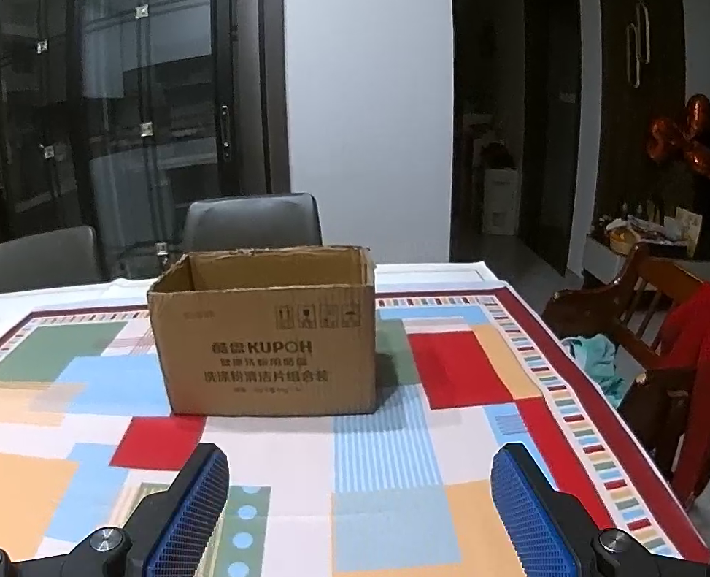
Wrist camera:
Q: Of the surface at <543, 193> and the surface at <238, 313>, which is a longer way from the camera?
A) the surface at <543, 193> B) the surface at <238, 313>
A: A
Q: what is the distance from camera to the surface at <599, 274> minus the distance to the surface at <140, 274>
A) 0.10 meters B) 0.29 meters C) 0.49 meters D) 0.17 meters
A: C
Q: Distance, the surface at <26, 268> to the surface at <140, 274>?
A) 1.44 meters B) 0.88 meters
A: B
